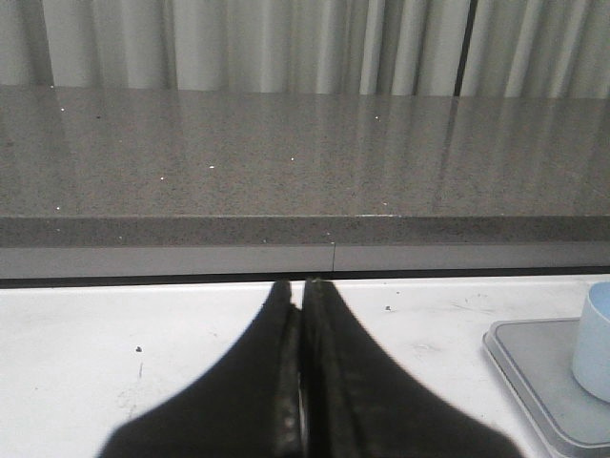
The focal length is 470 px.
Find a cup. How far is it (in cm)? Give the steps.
Location: (592, 353)
Opposite edges: (590, 287), (590, 393)
Span in pixels = 393 - 287 = 106 px
Real span ~ 9.0 cm
Depth = focal length * real span / span in pixels = 470 * 9.0 / 106 = 39.9 cm
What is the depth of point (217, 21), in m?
1.057
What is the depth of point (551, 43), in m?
1.131
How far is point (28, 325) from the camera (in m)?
0.503
